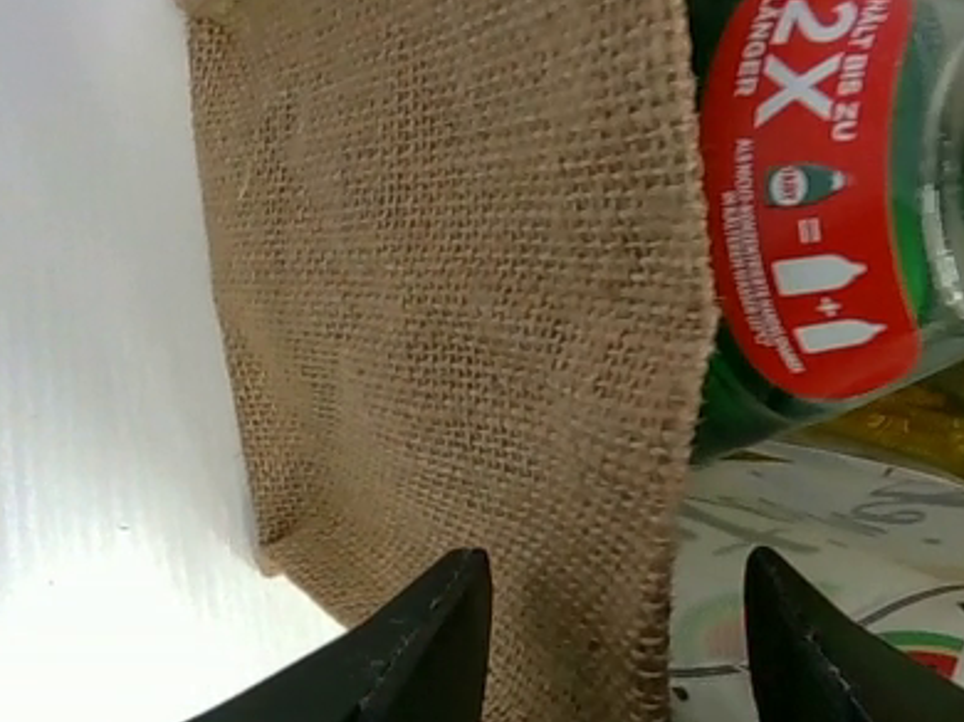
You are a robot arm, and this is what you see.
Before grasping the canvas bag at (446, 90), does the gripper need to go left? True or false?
True

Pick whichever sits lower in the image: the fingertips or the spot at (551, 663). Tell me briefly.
The spot at (551, 663) is lower in the image.

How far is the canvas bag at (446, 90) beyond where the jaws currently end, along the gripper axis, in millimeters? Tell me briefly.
Looks like 47 millimeters.

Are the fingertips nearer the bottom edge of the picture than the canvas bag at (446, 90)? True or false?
True.

